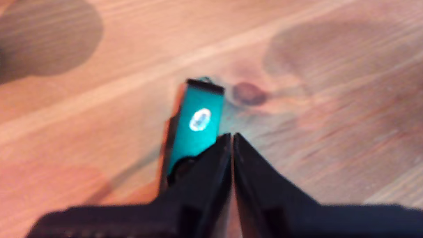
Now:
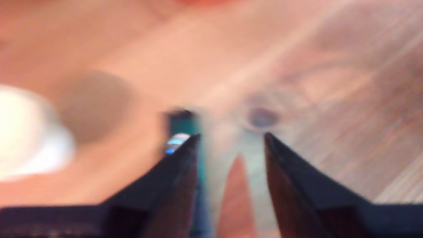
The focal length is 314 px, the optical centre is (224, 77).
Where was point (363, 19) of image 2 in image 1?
[381, 15]
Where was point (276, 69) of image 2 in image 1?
[277, 45]
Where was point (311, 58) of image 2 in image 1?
[317, 42]
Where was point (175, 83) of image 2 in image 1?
[161, 32]
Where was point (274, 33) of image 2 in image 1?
[284, 6]
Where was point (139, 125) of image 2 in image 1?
[108, 69]
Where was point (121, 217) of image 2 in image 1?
on the gripper
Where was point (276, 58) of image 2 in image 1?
[280, 34]
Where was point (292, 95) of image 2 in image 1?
[288, 78]
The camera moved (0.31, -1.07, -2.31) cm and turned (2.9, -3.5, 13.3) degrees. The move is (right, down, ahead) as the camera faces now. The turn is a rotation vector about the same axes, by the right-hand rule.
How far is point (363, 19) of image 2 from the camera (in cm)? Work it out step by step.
In image 1: (381, 15)
Lens distortion: small
Corrected for the turn = (381, 15) rotated by (-2.9, 3.5, -13.3) degrees = (386, -8)
Shift in y = -8 − 19 = -27 px
Pixels from centre = -8 − 77 = -85 px
Depth = (focal length × move down − pixels from centre × move ahead) / shift = (314 × (-1.07) − (-85) × (-2.31)) / (-27) = (-335.98 − 196.35) / (-27) = -532.33 / (-27) = 19.7 cm
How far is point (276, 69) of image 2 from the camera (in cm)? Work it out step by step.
In image 1: (277, 45)
Lens distortion: small
Corrected for the turn = (277, 45) rotated by (-2.9, 3.5, -13.3) degrees = (289, 47)
Shift in y = 47 − 69 = -22 px
Pixels from centre = 47 − 77 = -30 px
Depth = (focal length × move down − pixels from centre × move ahead) / shift = (314 × (-1.07) − (-30) × (-2.31)) / (-22) = (-335.98 − 69.3) / (-22) = -405.28 / (-22) = 18.4 cm
